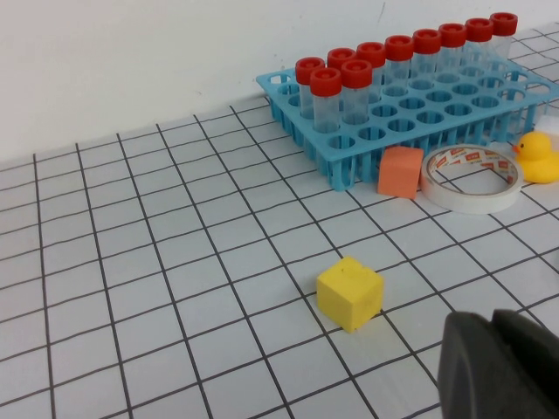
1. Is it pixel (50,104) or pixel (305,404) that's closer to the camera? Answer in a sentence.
It looks like pixel (305,404) is nearer.
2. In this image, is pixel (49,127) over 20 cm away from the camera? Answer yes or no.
Yes
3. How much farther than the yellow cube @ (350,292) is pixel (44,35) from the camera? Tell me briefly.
About 19 cm.
